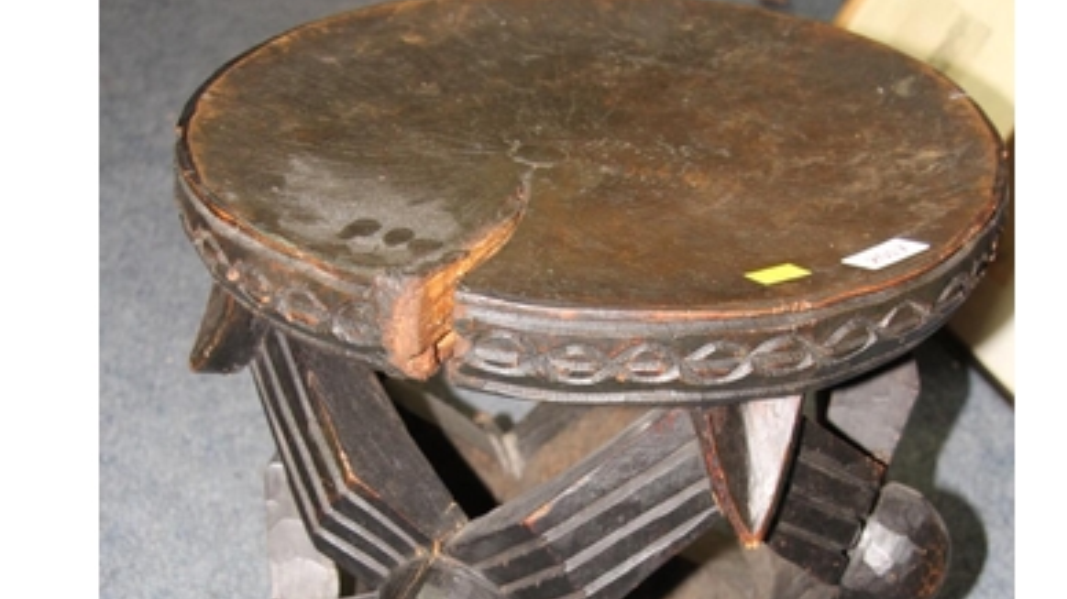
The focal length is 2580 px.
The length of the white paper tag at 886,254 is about 0.04 m.
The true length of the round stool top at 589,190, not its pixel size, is 0.39 m.
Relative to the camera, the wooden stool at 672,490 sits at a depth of 1.21 m.
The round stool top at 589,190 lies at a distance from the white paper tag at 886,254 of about 0.15 m.
